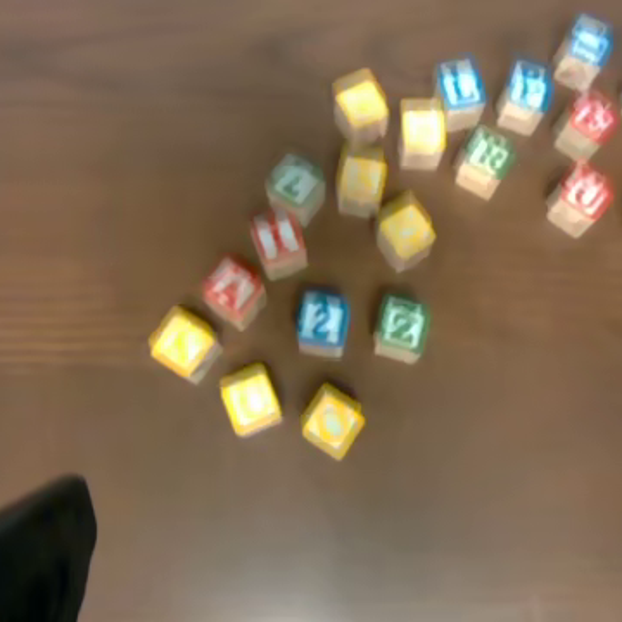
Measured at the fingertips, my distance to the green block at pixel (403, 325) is 11 in.
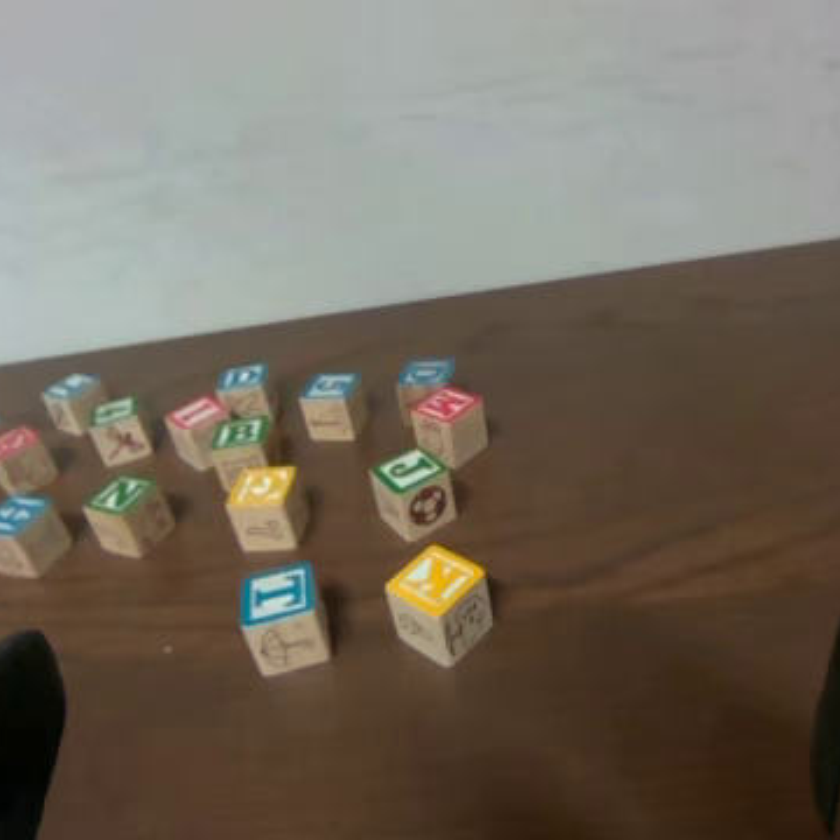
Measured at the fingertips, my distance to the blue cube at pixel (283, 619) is 9 in.
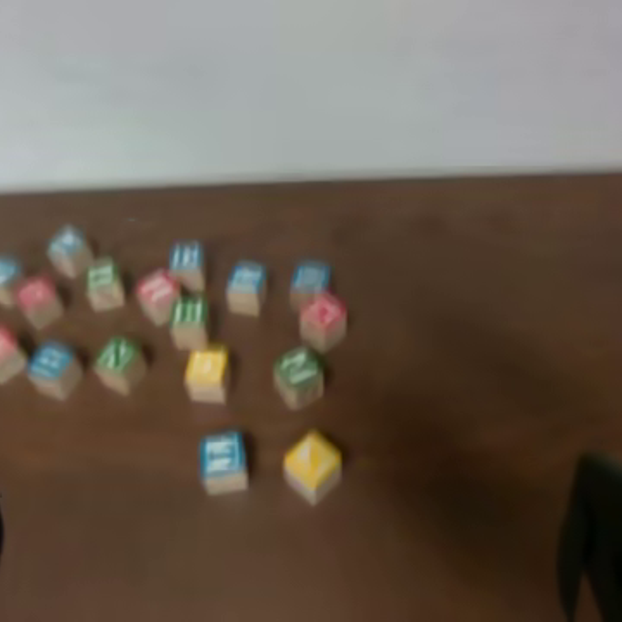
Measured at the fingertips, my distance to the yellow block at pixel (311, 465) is 12 in.
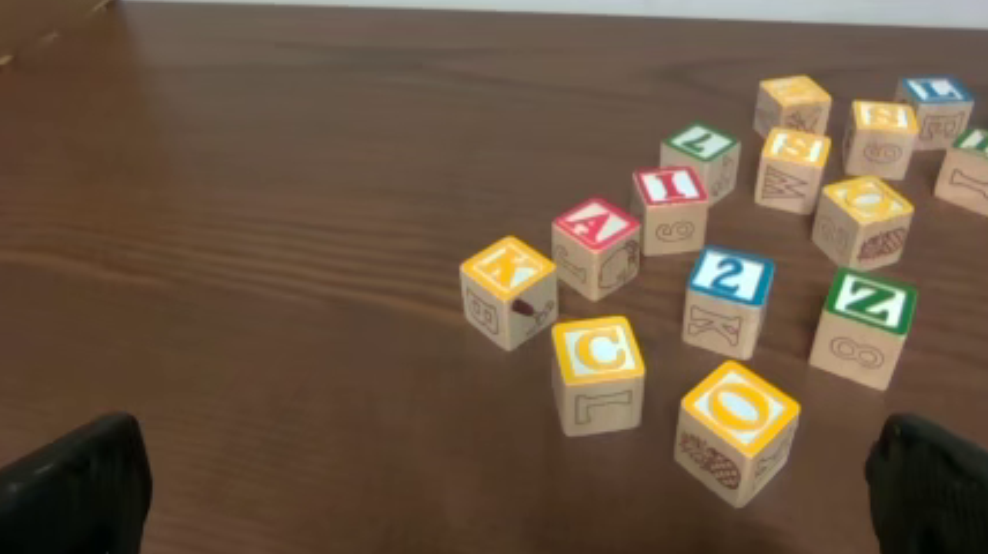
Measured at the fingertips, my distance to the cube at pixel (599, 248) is 9 in.
